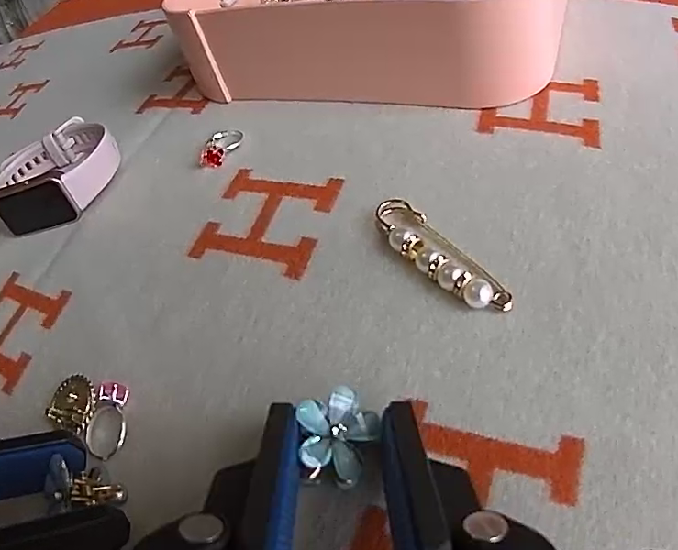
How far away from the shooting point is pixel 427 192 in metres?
0.180

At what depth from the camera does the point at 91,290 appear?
0.189 m

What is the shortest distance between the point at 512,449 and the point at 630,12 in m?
0.227

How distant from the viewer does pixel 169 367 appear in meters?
0.159

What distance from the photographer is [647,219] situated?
0.151 meters

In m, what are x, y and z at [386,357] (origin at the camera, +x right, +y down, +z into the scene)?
(0.012, 0.022, 0.144)

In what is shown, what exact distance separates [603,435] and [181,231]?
6.00 inches

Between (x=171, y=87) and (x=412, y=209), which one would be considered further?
(x=171, y=87)

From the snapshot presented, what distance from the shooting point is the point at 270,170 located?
0.207 meters

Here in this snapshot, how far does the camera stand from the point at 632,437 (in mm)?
114

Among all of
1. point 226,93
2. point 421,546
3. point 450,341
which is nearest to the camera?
point 421,546

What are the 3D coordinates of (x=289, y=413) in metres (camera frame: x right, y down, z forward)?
(-0.010, 0.029, 0.116)

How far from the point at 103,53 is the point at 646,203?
0.348 metres

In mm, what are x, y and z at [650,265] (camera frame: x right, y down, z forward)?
(88, -3, 141)

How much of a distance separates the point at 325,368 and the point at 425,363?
0.086ft

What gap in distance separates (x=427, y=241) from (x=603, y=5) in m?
0.181

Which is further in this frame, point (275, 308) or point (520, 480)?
point (275, 308)

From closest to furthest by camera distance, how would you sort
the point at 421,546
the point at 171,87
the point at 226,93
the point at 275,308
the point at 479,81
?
the point at 421,546
the point at 275,308
the point at 479,81
the point at 226,93
the point at 171,87

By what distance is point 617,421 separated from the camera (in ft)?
0.385

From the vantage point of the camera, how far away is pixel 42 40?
0.423m

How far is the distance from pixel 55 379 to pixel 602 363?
0.539 feet

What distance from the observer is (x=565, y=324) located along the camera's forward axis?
0.450 feet

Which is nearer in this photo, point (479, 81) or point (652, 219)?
point (652, 219)
